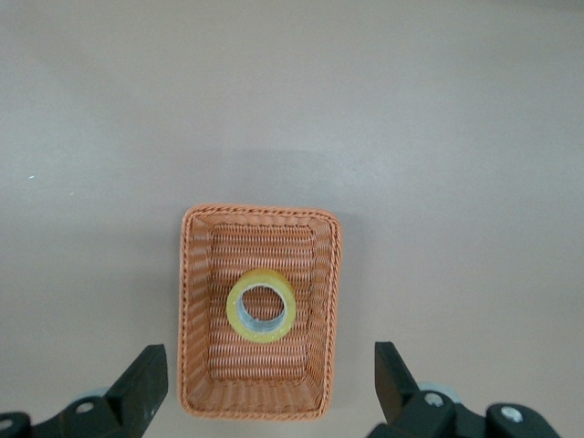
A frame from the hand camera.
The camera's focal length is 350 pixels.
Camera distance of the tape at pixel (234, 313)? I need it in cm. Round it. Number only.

55

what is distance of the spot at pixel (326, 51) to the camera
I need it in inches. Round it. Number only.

23

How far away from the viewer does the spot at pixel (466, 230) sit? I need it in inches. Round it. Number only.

24

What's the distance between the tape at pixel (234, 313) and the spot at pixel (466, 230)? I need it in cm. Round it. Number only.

41

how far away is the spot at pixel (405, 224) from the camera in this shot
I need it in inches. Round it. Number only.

24

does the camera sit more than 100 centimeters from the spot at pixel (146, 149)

No.

